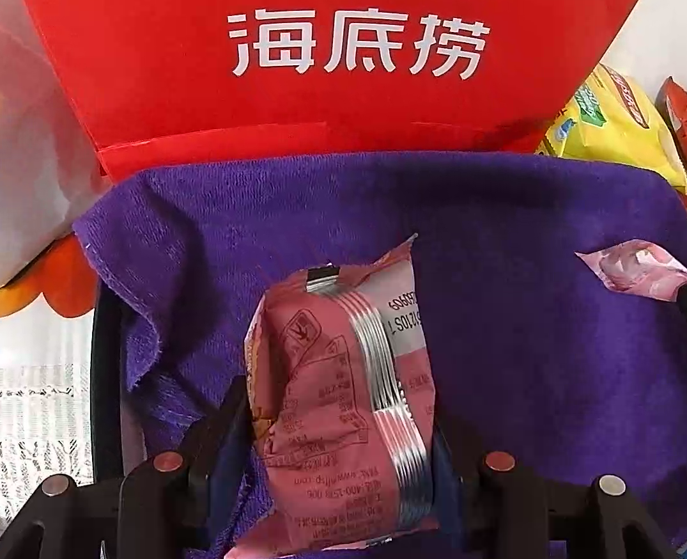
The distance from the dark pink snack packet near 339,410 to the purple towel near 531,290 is 13.0 centimetres.
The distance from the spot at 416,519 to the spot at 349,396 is 3.6 centimetres.
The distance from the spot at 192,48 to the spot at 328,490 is 13.9 centimetres.
